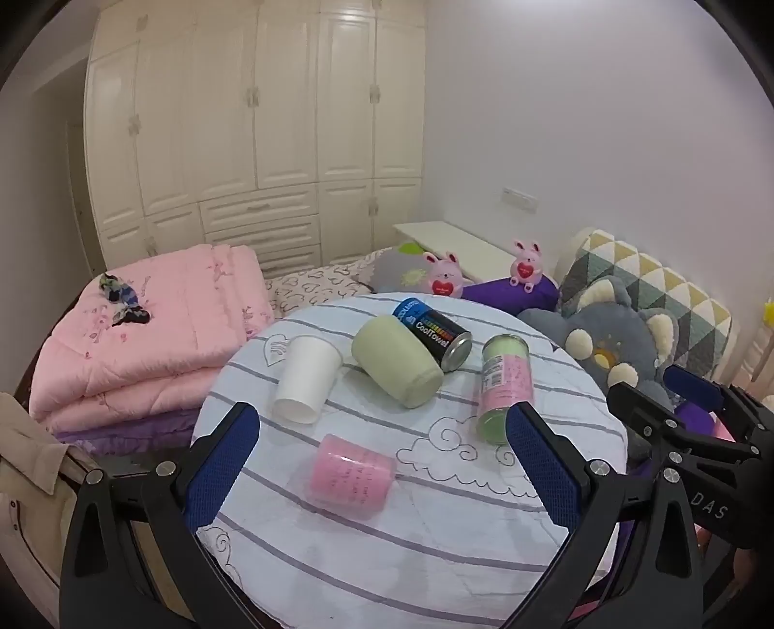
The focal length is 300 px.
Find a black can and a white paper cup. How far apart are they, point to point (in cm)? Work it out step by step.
Black can: at (450, 343), depth: about 36.9 cm
White paper cup: at (313, 361), depth: about 33.0 cm
Gap in the image plane: about 16.5 cm
Depth gap = 36.9 - 33.0 = 3.9 cm
Distance = sqrt(gap in the image plane^2 + depth gap^2) = sqrt(16.5^2 + 3.9^2) = 17.0 cm
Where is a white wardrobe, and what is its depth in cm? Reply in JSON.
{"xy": [267, 125], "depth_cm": 144.8}
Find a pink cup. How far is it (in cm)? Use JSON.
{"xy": [350, 474], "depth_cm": 21.9}
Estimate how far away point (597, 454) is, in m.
0.263
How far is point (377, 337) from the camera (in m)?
0.358
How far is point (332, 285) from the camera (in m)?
1.510
